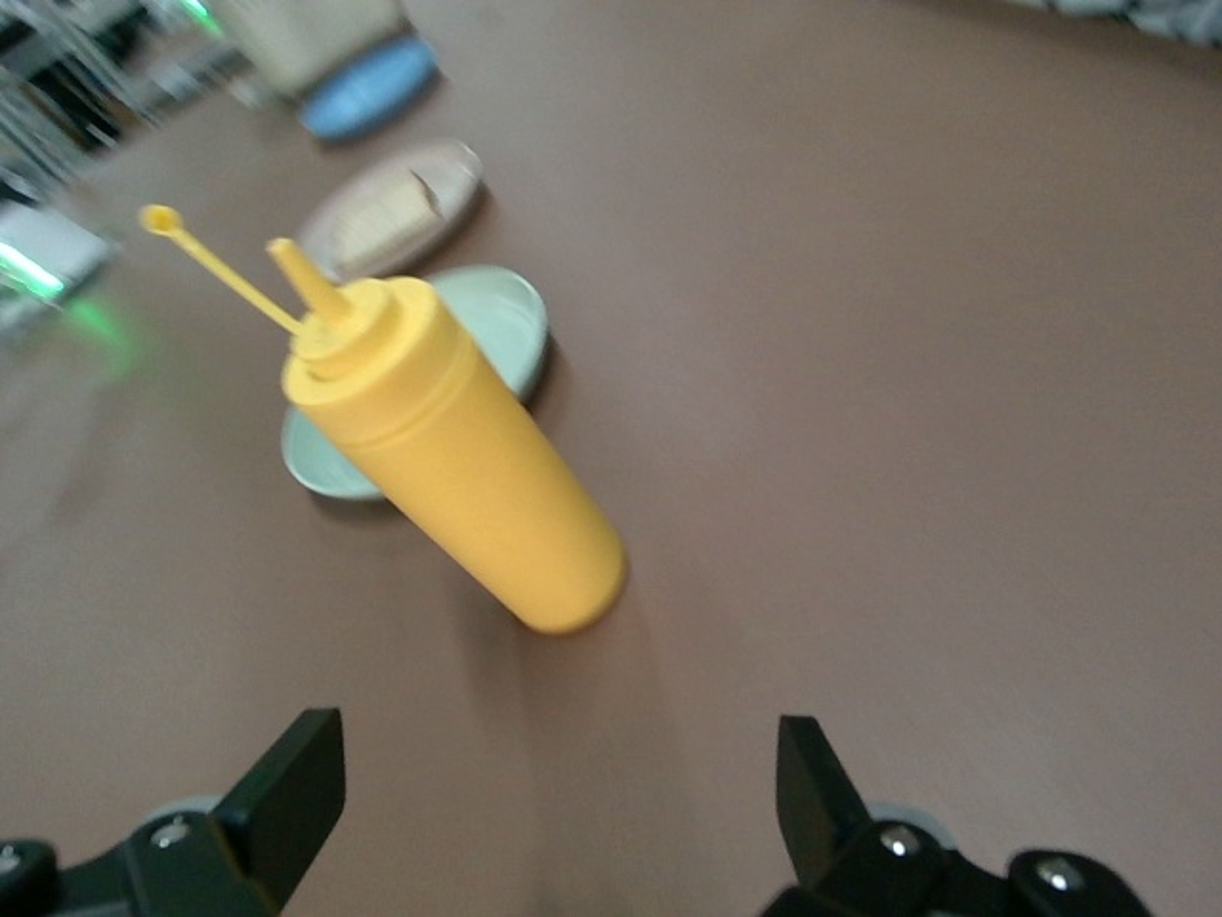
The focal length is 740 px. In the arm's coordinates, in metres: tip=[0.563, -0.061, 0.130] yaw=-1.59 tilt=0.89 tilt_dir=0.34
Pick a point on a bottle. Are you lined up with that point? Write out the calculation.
Bottle: at (384, 371)
Spot straight below the gripper: (733, 852)
Gap right in the image ≈ -0.050 m
Gap up in the image ≈ 0.107 m
Image right, in the arm's axes = (cos(yaw), sin(yaw)) = (cos(-1.59), sin(-1.59)) = (-0.019, -1.000)
Image up, in the arm's axes = (-sin(yaw), cos(yaw)) = (1.000, -0.019)
Move = gap right · image right + gap up · image up = -0.050 · (-0.019, -1.000) + 0.107 · (1.000, -0.019) = (0.108, 0.048) m
Goal = tip + move = (0.563, -0.061) + (0.108, 0.048) = (0.671, -0.013) m
Distance to move = √(0.108² + 0.048²) = 0.118 m
Lined up (within 0.02 m)? 0.118 ≥ 0.02, so no
